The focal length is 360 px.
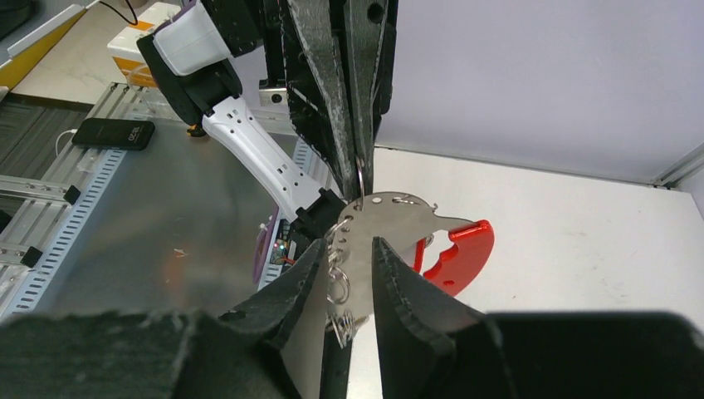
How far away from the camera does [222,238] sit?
644 mm

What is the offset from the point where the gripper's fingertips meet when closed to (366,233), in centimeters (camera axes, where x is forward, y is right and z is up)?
(1.3, 0.8, 0.4)

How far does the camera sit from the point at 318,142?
0.620 feet

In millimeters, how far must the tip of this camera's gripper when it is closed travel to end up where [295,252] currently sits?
506

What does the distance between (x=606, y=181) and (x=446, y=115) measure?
0.384 meters

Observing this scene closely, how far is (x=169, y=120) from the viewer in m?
0.780

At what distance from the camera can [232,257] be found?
62.6 centimetres

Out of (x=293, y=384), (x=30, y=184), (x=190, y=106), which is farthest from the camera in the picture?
(x=30, y=184)

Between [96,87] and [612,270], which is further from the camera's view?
[96,87]

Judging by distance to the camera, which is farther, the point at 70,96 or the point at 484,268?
the point at 70,96

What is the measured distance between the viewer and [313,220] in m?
0.523

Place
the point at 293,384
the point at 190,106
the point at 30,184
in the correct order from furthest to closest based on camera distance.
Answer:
1. the point at 30,184
2. the point at 190,106
3. the point at 293,384

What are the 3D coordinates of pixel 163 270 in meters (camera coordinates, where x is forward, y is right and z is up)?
(0.606, -0.323, -0.116)

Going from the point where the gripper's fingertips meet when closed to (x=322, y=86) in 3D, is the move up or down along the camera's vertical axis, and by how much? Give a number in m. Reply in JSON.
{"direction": "up", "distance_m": 0.069}

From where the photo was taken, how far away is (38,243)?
2.016 ft

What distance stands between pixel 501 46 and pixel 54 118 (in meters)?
2.102

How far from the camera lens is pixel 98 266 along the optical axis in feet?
1.980

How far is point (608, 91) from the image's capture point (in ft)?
2.148

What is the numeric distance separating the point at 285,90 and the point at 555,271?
2.090ft

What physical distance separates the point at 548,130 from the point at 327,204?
51.9 centimetres

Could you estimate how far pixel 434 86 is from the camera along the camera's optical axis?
0.697m

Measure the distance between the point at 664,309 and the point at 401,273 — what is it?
0.771 metres

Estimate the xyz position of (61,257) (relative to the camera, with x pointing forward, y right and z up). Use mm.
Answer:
(607, -500, -94)

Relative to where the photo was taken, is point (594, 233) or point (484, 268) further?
point (594, 233)

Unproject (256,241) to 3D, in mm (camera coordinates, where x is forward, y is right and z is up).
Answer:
(645, -174, -70)

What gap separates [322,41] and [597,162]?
33.92 inches

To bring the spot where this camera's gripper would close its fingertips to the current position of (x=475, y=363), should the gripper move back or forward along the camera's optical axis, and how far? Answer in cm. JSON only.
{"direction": "back", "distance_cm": 11.5}
